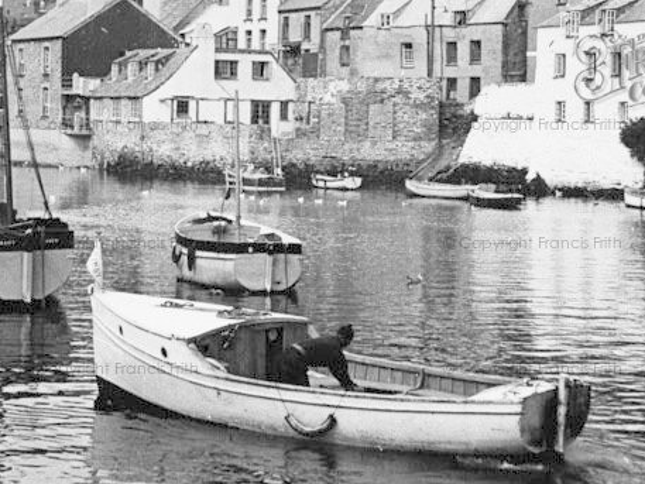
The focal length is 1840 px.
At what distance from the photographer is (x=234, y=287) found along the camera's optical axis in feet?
145

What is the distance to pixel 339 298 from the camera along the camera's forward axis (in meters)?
43.7

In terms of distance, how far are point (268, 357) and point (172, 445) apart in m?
2.16

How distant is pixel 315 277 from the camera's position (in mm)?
48287

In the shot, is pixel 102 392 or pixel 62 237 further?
pixel 62 237

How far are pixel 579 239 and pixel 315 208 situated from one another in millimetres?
18399

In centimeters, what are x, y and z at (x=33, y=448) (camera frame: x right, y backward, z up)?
(-409, -2605, -291)

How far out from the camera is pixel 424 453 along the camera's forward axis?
24751 millimetres

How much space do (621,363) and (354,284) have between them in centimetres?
1358

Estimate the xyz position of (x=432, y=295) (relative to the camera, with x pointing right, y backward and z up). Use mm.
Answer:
(2676, -44659, -1304)

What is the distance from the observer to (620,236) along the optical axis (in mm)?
61604

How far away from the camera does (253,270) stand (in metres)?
44.1

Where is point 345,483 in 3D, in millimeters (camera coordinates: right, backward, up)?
(298, -24264, -3185)

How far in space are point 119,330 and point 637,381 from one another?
9268 mm

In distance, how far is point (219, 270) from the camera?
44.5 metres

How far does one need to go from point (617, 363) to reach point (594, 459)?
9.11 metres

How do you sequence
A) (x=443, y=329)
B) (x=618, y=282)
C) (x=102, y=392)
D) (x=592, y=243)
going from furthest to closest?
1. (x=592, y=243)
2. (x=618, y=282)
3. (x=443, y=329)
4. (x=102, y=392)

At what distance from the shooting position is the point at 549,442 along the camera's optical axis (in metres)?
24.1

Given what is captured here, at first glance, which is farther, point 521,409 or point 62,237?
point 62,237

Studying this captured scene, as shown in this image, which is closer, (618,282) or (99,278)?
(99,278)

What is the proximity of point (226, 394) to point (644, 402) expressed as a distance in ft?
24.5

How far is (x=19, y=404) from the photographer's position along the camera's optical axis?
1142 inches

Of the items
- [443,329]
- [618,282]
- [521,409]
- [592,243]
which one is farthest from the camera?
[592,243]
